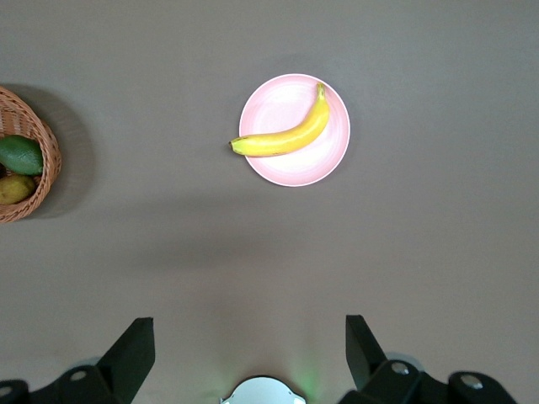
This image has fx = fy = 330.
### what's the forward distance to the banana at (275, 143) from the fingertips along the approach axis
16.5 in

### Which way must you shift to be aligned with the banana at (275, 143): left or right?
Right

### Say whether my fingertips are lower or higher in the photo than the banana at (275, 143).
Lower

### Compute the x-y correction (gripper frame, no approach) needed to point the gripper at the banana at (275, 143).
Right: 0.9 in and up: 4.6 in

